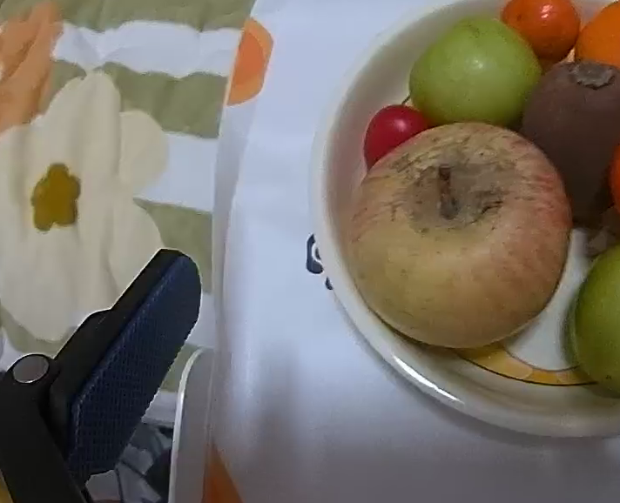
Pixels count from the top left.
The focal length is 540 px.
1. Estimate the camera's range to pixel (407, 483). Tell me briefly.
185mm.
2. Is the distance from the camera to the cream bowl at (347, 99) smaller than the distance from the camera to the kiwi at (588, 115)?
Nope.
3. Depth order question: does pixel (158, 135) come after pixel (596, 177) going away from the camera?
Yep.
4. does the camera sit more than 320mm from pixel (506, 398)
Nope.
5. What's the distance from my viewpoint to pixel (195, 77)? Tell me briefly.
Roughly 522mm.
6. quick check: pixel (365, 466) or pixel (605, 417) closer to cam? Tell me briefly.
Going with pixel (605, 417).
